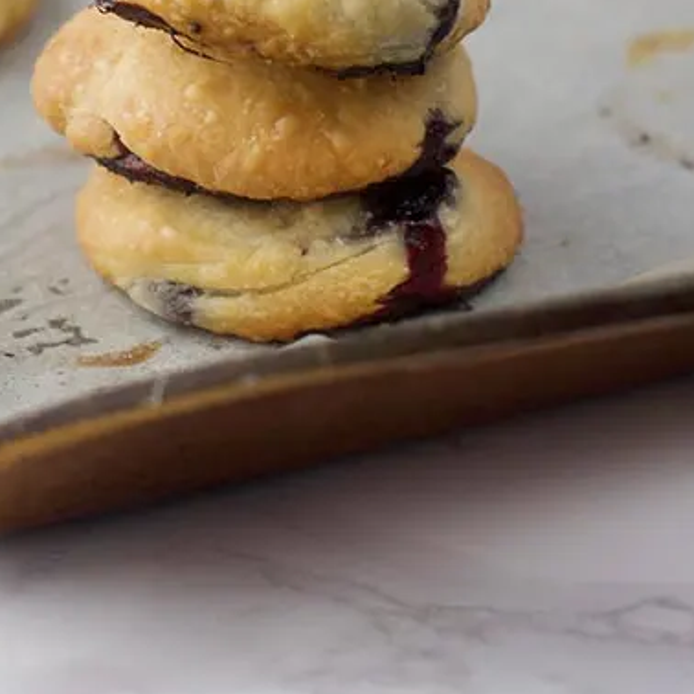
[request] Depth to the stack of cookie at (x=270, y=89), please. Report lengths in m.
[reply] 0.591 meters
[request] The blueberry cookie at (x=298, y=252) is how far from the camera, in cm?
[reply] 59.5 centimeters
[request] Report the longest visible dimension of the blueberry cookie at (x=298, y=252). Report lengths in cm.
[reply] 6.5 centimeters
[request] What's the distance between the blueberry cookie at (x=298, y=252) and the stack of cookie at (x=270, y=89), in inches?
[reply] 1.0 inches
